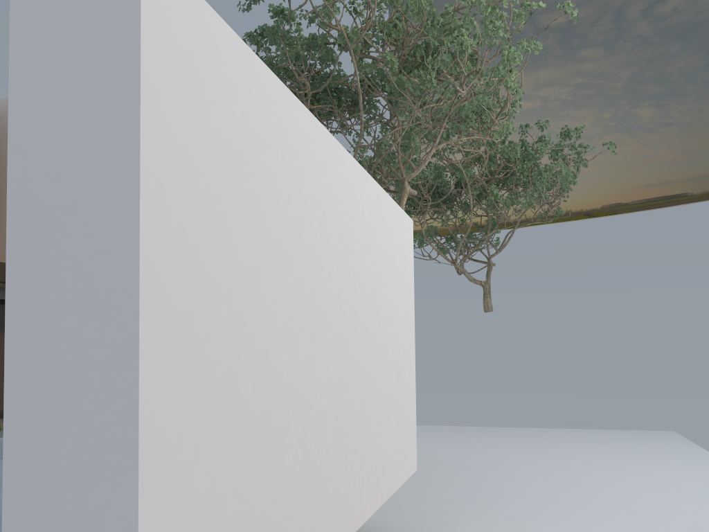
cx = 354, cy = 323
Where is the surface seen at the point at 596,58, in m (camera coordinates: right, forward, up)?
(6.95, 17.56, 7.61)

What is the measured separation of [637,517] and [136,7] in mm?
6486

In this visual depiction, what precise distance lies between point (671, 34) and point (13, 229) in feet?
61.5

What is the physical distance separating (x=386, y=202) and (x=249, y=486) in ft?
9.68

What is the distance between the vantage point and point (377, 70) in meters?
8.04

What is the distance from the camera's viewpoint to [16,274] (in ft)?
6.21

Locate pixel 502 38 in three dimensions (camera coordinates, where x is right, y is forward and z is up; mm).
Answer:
(1563, 6463, 3016)

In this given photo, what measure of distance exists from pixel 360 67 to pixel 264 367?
5211 mm

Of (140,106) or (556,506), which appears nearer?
(140,106)

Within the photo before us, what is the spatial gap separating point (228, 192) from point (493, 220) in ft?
42.9

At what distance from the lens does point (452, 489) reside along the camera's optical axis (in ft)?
25.4

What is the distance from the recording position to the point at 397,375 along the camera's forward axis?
5032 millimetres

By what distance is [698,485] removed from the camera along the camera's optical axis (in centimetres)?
778

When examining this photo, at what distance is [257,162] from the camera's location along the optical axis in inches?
100

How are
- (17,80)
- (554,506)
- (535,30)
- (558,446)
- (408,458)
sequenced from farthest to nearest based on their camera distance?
(535,30), (558,446), (554,506), (408,458), (17,80)

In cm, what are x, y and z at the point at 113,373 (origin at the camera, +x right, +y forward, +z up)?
(-70, 178, -14)

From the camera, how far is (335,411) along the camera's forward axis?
3.45 metres

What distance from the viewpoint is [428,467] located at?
9.18 m

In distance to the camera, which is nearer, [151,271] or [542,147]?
[151,271]

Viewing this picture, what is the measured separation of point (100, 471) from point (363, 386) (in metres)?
2.38

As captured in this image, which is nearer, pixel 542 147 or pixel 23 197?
pixel 23 197

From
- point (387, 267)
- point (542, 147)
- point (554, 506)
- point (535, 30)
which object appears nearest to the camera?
point (387, 267)

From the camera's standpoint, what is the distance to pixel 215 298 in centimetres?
218
